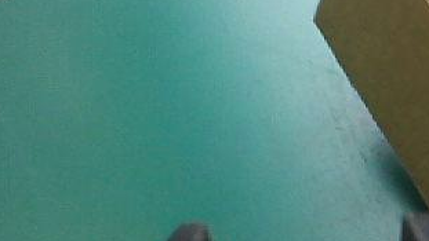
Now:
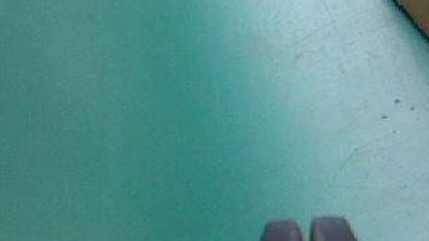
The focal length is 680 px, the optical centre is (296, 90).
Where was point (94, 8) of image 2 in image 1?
[35, 186]
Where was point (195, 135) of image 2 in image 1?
out of view
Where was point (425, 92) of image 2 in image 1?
out of view
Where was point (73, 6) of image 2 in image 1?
[13, 181]
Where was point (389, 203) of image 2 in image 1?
out of view
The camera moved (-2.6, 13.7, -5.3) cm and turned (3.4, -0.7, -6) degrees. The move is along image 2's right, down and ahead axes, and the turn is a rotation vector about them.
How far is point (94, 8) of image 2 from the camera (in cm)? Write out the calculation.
Same point in image 1: (35, 186)
Lens distortion: small
With the camera's turn undone = (35, 186) rotated by (-3.4, 0.7, 6) degrees = (31, 199)
Shift in y = 199 - 8 = 191 px
Pixels from centre = 199 - 90 = 109 px
Depth = (focal length · move down - pixels from centre · move ahead) / shift = (680 · 13.7 - 109 · (-5.3)) / 191 = (9316 - (-577.7)) / 191 = 9893.7 / 191 = 51.8 cm
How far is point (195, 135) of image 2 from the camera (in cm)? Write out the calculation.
Same point in image 1: out of view, so can't triangulate
Depth by eye ≈ 40.3 cm
